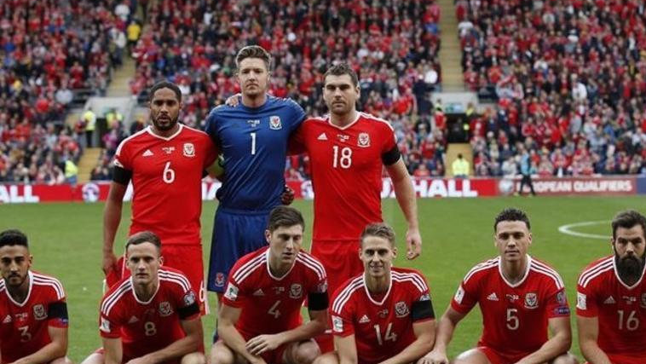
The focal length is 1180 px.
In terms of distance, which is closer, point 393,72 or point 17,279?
point 17,279

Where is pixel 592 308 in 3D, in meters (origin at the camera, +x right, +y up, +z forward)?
(1.54, -0.72, 6.70)

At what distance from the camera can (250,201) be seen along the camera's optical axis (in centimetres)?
788

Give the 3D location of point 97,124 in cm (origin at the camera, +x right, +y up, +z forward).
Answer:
(-697, 176, 3655)

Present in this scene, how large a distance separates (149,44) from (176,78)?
2.33m

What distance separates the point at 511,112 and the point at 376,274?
28925 mm

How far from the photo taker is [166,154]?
308 inches

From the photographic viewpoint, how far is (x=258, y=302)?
7277 millimetres

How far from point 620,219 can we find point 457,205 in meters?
21.4

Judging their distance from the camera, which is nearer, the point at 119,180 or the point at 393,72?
the point at 119,180

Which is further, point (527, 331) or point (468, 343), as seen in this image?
point (468, 343)

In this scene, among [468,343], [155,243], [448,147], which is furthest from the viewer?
[448,147]

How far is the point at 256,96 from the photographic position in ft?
25.7

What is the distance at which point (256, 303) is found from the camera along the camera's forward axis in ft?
23.9

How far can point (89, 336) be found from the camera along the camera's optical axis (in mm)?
11011

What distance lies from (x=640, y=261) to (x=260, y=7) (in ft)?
112

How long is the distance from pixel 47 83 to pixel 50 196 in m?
6.50

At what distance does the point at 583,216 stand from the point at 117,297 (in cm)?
1854

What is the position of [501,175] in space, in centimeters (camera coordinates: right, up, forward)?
(504, 19, 3326)

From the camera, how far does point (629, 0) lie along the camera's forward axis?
3975 centimetres

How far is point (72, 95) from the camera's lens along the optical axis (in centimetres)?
3737

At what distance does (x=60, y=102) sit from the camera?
3690 centimetres

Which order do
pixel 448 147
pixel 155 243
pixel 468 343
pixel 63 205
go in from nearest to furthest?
1. pixel 155 243
2. pixel 468 343
3. pixel 63 205
4. pixel 448 147
